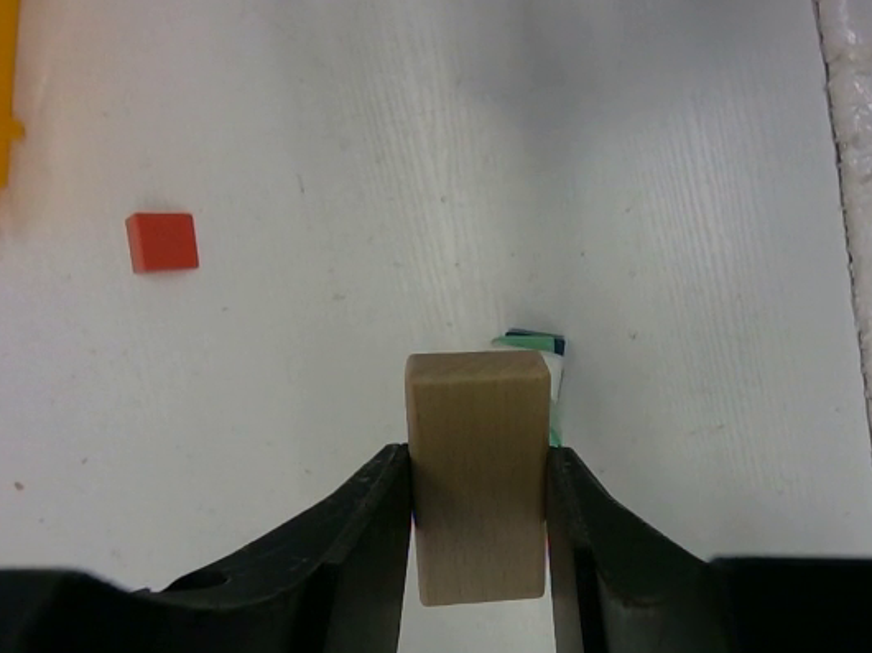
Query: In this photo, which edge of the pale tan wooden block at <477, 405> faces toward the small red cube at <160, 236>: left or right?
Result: left
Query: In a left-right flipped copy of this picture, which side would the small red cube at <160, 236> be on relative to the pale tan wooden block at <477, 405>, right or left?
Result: right
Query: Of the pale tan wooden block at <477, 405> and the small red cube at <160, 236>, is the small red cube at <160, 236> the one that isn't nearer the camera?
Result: yes
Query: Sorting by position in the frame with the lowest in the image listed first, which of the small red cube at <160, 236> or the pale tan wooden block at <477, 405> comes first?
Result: the pale tan wooden block
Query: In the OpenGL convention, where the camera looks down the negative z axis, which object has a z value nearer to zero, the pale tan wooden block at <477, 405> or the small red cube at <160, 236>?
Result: the pale tan wooden block
